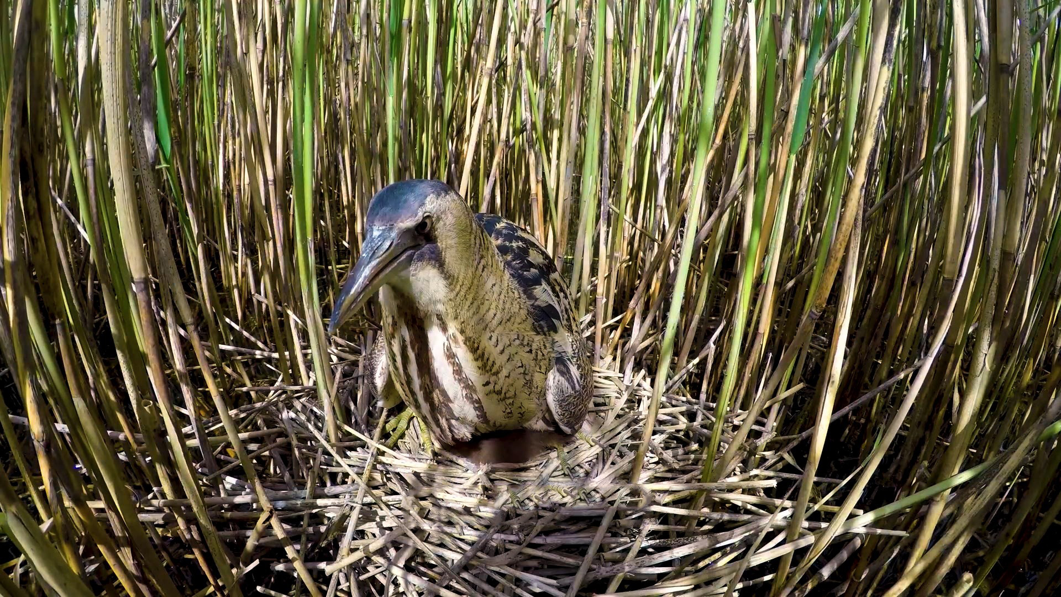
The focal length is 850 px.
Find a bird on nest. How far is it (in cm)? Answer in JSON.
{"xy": [466, 318], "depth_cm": 53.0}
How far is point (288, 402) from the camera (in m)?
0.624
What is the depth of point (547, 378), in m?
0.618
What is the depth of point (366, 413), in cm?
65.9
